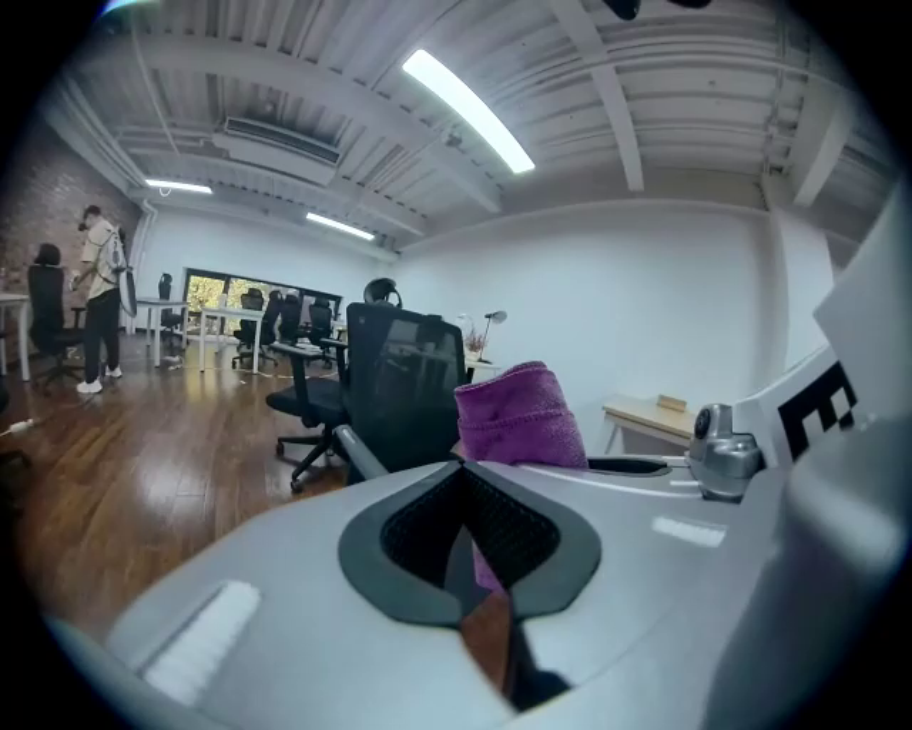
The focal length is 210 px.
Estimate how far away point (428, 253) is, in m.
3.700
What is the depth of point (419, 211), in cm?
338.4
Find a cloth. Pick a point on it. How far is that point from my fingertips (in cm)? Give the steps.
Where the fingertips would meet: pixel (471, 458), depth ≈ 11.0 cm
Cloth: pixel (515, 417), depth ≈ 13.3 cm
Ahead = object depth − fingertip depth = 13.3 − 11.0 = 2.3 cm
Right of the fingertips ≈ 3.0 cm
Down from the fingertips ≈ -1.7 cm
Distance = √(ahead² + right² + down²) = √(2.3² + 3.0² + (-1.7)²) = 4.1 cm
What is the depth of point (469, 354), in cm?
184.7
